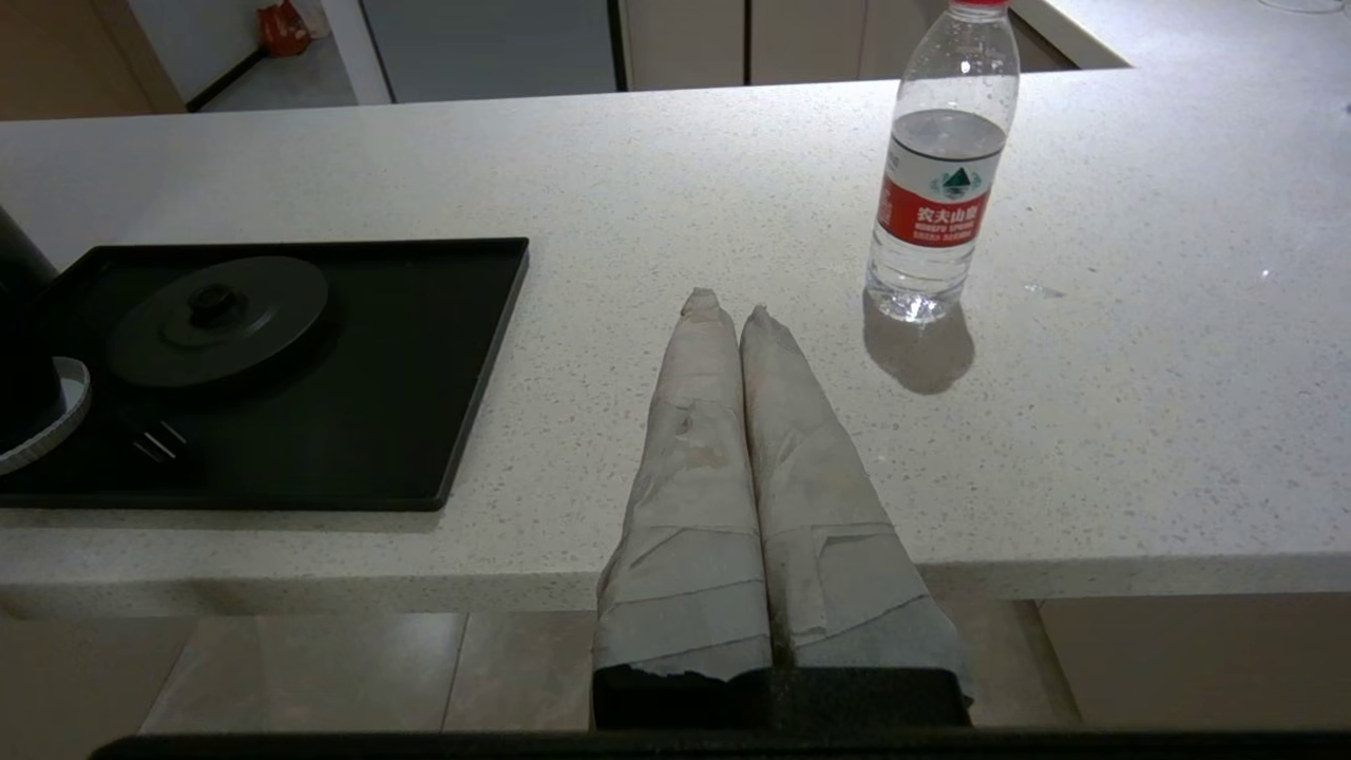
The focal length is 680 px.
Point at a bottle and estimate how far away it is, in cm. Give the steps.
Position in the image: (958, 82)
Edges: (889, 144), (994, 169)
Span in pixels = √((994 − 889)² + (169 − 144)²) = 108 px
Real span ≈ 5.7 cm
Distance = focal length × real span / span in pixels = 680 × 5.7 / 108 = 35.9 cm
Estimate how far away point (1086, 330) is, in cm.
41.4
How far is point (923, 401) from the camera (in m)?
0.381
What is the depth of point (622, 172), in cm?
59.7
